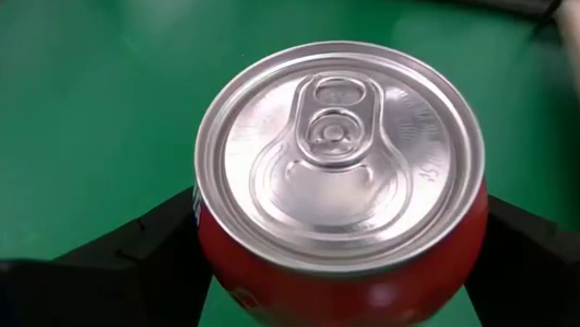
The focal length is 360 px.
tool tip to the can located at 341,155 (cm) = 3.8
